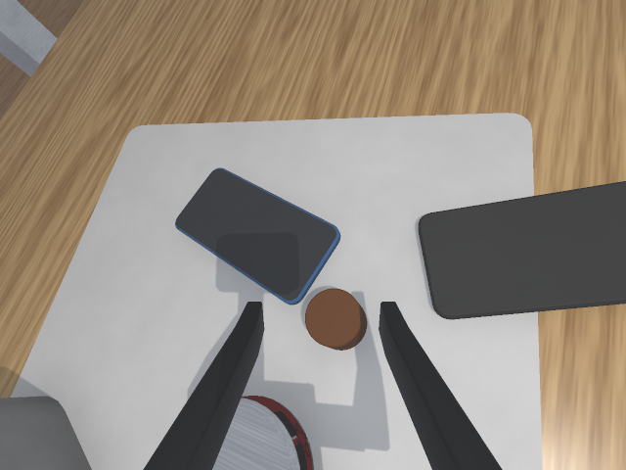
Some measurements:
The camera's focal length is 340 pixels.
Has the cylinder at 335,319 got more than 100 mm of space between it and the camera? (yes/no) Yes.
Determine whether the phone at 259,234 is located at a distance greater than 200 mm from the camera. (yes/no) Yes.
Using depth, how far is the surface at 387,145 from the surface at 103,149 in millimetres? Around 322 mm.
